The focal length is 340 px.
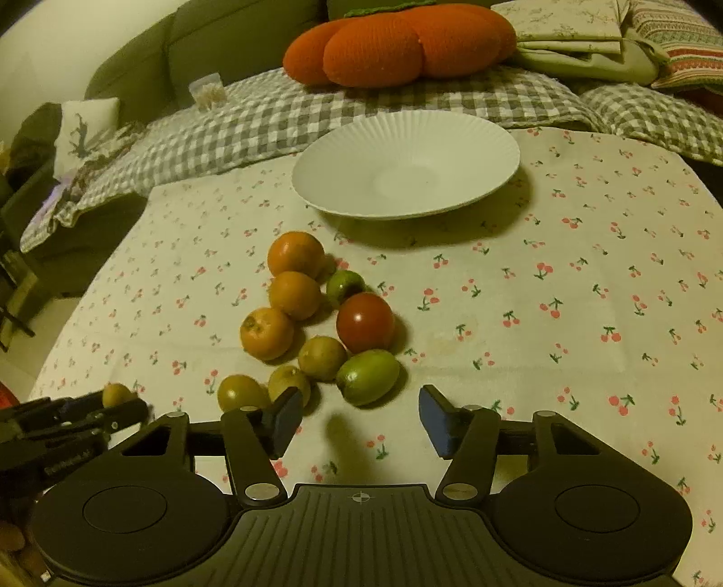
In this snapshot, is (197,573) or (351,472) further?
(351,472)

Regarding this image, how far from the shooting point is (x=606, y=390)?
0.147m

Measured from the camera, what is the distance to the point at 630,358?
0.153 m

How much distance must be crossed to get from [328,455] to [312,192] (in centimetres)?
20.9

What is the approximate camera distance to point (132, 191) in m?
0.491

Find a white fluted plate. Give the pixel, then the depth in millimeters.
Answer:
(475, 135), 292 millimeters

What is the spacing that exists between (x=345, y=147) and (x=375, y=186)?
6.6 cm

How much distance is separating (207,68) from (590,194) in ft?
3.521

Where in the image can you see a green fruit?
(367, 377)

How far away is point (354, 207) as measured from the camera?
0.863 ft

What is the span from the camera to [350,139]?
1.090 feet

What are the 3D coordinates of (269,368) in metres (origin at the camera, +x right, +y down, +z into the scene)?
(-0.060, 0.036, 0.210)

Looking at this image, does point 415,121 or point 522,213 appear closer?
point 522,213

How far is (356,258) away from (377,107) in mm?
246

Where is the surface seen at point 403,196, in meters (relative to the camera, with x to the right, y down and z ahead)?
(0.036, -0.104, 0.289)

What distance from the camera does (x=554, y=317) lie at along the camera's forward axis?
0.184 meters

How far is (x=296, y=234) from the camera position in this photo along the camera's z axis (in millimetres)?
234

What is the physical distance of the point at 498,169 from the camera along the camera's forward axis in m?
0.246

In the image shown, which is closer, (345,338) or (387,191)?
(345,338)
